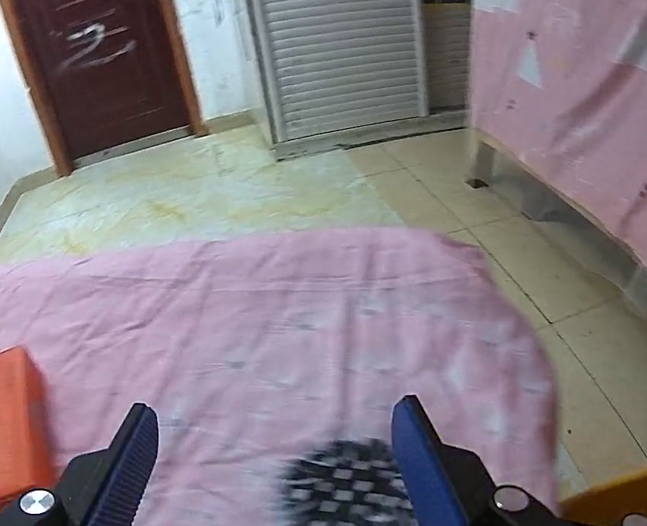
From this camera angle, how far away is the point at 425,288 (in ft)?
0.764

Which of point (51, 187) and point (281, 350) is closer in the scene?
point (281, 350)

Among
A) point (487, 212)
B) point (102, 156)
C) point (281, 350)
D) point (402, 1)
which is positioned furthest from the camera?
point (102, 156)

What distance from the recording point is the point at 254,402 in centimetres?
19.1

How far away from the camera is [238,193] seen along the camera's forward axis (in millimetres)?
1909

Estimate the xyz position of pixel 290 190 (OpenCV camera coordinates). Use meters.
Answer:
(-0.130, -0.297, 1.887)

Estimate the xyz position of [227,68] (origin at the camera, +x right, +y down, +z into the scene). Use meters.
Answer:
(-0.499, -1.073, 2.367)

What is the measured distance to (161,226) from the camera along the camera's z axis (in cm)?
177.8

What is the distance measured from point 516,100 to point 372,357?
1435mm

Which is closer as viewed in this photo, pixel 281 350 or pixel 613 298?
pixel 281 350

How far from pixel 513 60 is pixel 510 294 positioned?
2.454 ft

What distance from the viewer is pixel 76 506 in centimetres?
6.8

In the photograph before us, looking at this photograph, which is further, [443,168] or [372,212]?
[443,168]

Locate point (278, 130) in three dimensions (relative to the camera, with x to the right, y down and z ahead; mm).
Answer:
(-192, -599, 2038)

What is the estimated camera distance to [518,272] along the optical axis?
1.373 metres

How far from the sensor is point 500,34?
133.9 centimetres

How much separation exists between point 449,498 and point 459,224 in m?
1.603

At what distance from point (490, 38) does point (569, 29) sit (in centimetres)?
35.7

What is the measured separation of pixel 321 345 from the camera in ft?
0.704

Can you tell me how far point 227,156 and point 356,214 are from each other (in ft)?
2.827

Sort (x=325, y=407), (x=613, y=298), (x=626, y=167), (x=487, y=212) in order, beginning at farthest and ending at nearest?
(x=487, y=212)
(x=613, y=298)
(x=626, y=167)
(x=325, y=407)

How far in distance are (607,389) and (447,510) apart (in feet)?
3.906

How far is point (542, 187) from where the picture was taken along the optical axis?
1585 millimetres
